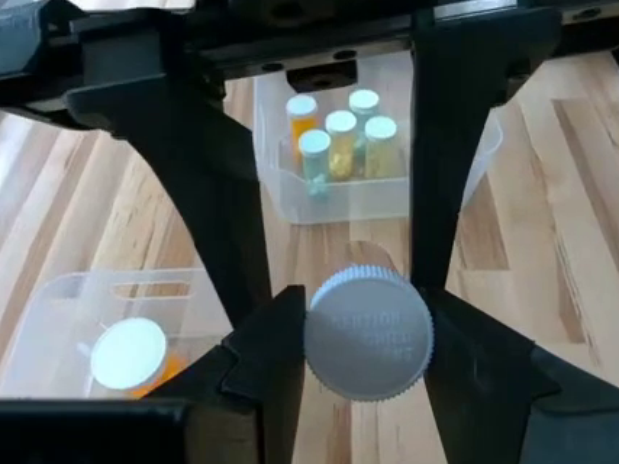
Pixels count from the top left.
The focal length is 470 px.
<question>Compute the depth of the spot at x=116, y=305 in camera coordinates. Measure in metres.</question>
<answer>0.385</answer>
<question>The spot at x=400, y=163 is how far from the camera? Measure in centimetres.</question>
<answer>42.7</answer>
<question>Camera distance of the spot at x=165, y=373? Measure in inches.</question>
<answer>11.7</answer>
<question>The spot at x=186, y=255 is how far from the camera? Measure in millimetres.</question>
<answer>408</answer>
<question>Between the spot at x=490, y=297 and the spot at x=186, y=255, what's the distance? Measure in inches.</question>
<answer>10.0</answer>
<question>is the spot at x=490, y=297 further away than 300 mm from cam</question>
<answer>yep</answer>
